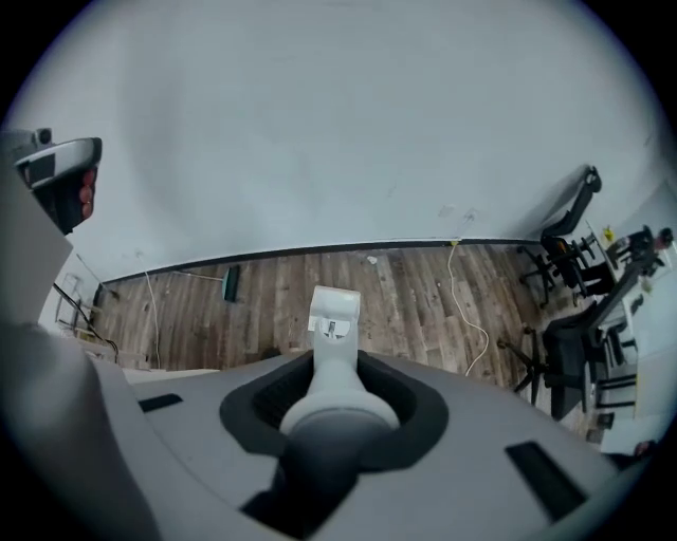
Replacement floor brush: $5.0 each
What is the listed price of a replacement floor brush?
The replacement floor brush costs $5.0.

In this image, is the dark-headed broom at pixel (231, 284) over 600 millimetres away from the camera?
yes

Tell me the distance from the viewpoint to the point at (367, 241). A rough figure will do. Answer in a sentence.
Measured from the camera, the point at (367, 241) is 1039 millimetres away.

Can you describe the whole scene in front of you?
I see a room with a plain pale wall and a wood-look plank floor. Black office chairs are gathered on the right, a broom and some cables lie on the floor, and pale robot or gripper parts fill the foreground. Part of another device with fingertips showing is at the upper left.

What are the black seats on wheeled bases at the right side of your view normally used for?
Sitting on, usually at a desk

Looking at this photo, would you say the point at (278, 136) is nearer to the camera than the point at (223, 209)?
yes

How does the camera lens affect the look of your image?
Wide fisheye distortion with dark corners

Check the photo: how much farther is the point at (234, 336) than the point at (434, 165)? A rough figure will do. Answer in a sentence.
The depth gap between the point at (434, 165) and the farther point at (234, 336) is 294 millimetres.

